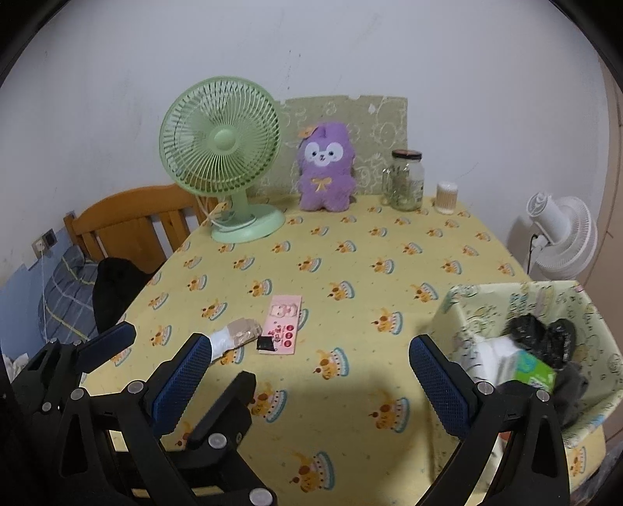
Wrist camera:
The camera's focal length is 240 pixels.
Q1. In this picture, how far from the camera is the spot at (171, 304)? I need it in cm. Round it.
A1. The spot at (171, 304) sits about 34 cm away.

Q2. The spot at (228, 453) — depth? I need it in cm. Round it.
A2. It's 6 cm away.

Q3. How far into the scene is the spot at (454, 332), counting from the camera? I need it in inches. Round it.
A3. That's 6 in.

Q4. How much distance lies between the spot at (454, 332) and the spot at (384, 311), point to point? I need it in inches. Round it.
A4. I get 6 in.

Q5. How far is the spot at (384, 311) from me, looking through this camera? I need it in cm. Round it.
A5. I'd estimate 29 cm.

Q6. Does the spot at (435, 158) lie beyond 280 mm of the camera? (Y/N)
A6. Y

